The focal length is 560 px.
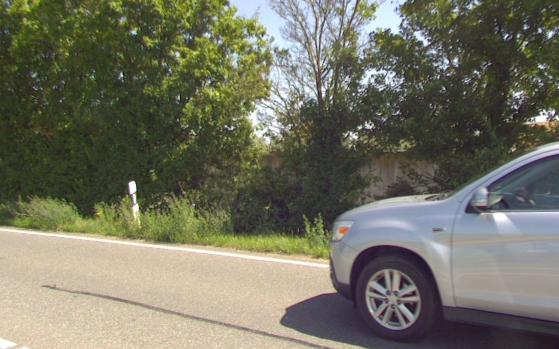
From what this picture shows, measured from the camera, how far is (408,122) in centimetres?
1008

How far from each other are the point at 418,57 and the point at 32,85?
45.7 ft

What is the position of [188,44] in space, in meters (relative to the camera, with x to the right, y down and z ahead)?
(-2.21, -3.10, 13.55)

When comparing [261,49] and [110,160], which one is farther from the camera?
[110,160]

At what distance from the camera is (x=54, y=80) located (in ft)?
51.7

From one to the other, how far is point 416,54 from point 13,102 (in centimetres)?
1261

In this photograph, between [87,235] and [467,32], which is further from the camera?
[87,235]

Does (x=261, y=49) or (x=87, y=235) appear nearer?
(x=87, y=235)

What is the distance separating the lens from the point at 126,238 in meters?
10.3

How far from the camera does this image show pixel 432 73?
963 cm

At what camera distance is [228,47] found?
44.9ft

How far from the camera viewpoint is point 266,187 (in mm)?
11119

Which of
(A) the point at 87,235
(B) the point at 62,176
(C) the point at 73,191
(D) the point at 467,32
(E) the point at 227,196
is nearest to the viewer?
(D) the point at 467,32

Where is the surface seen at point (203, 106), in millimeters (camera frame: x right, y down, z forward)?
(-1777, -1560, 13126)

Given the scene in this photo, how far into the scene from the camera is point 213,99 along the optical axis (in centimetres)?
1244

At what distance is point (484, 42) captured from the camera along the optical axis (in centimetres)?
897

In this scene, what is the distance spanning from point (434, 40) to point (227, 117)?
16.8 ft

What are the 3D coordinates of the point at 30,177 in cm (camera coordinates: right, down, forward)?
(-712, 9, 1609)

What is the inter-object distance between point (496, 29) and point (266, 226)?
17.2 ft

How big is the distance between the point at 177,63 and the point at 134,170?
311 centimetres

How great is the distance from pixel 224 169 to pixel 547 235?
409 inches

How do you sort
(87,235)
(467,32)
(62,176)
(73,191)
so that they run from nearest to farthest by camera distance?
(467,32), (87,235), (73,191), (62,176)

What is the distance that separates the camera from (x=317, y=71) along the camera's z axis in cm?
1106
